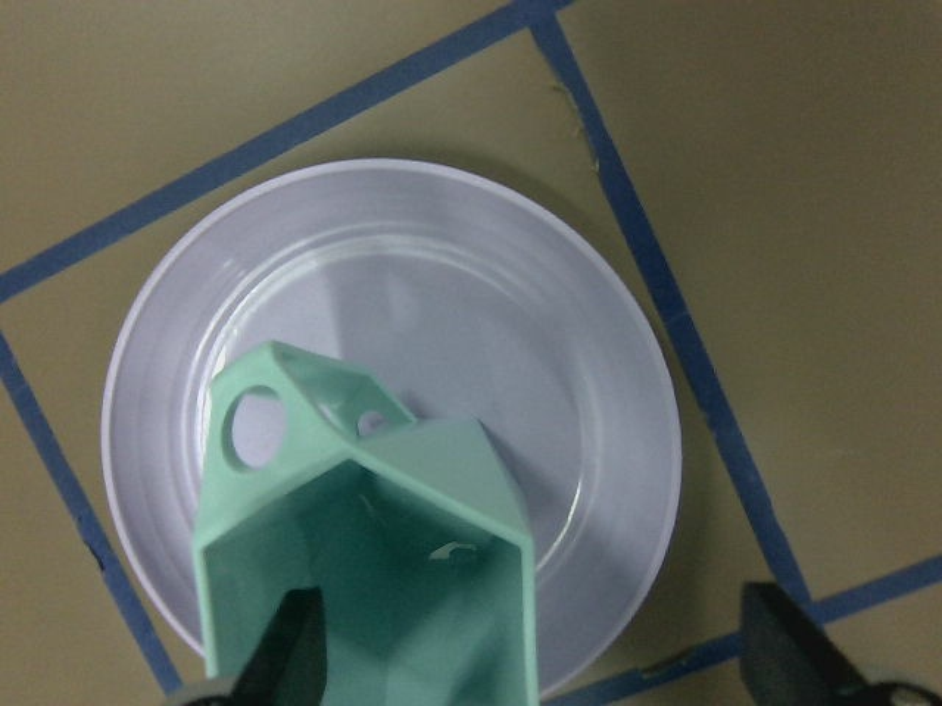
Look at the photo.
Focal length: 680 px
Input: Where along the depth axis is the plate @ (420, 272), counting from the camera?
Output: ~245 millimeters
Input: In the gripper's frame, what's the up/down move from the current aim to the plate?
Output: up by 77 millimeters
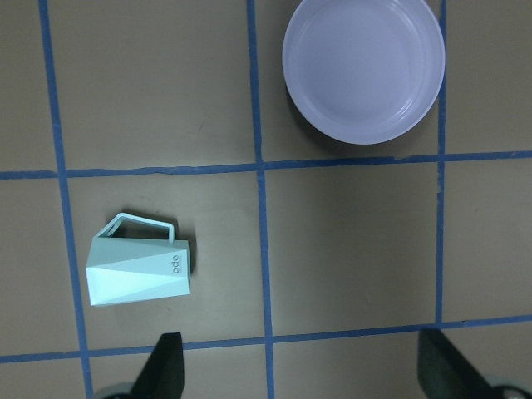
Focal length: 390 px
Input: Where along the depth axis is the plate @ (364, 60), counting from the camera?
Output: ~485 millimeters
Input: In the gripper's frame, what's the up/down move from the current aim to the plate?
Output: up by 196 millimeters
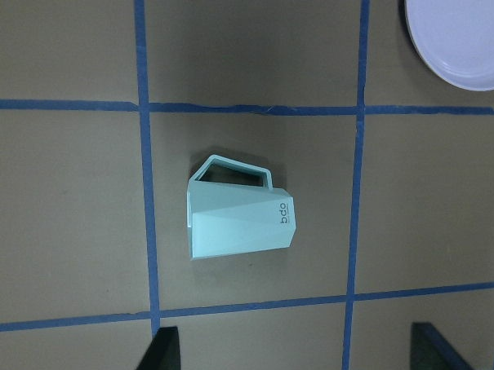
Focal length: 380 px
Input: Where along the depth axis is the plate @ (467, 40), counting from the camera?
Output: ~441 millimeters
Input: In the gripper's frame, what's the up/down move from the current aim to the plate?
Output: up by 208 millimeters
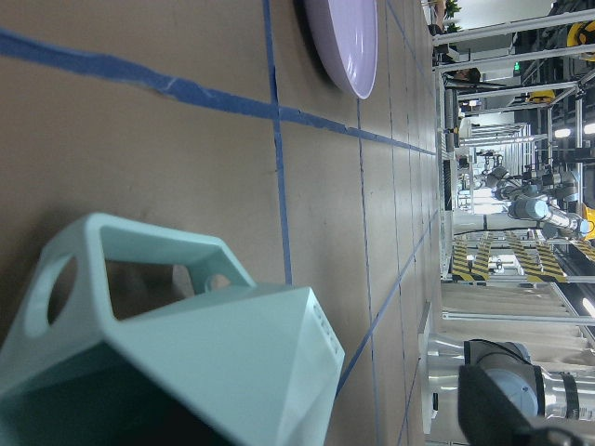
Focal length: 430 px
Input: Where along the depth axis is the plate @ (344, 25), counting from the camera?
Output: ~440 millimeters
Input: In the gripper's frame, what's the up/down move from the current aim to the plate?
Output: up by 228 millimeters
